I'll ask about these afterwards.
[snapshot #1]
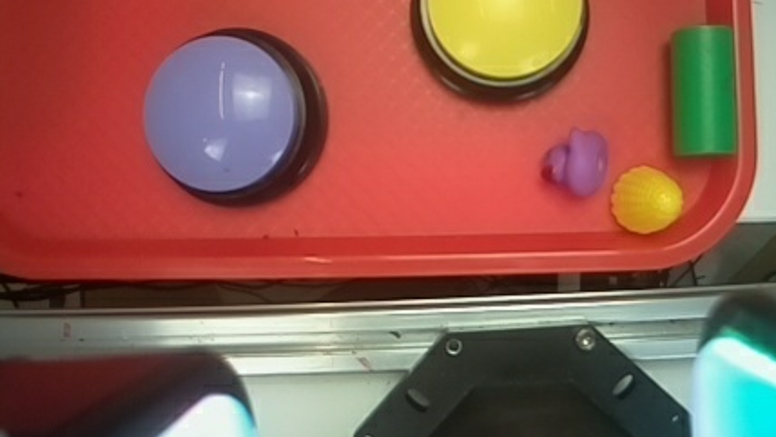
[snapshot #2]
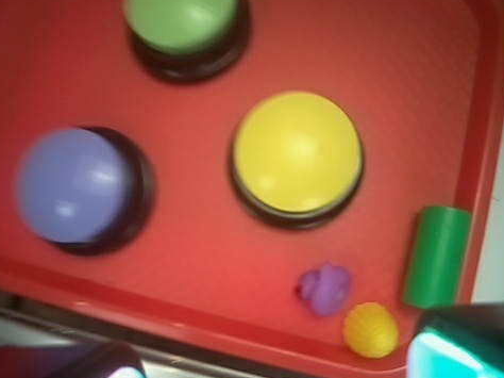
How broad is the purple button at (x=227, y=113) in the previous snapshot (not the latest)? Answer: ~73 millimetres
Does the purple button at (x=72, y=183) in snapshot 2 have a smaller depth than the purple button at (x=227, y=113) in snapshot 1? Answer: yes
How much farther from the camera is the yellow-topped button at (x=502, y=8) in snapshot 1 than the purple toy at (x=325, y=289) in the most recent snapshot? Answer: 67 millimetres
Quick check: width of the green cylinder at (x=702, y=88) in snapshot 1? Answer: ~28 millimetres
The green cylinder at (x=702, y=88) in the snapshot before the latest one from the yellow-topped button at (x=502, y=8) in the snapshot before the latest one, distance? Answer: ~101 millimetres
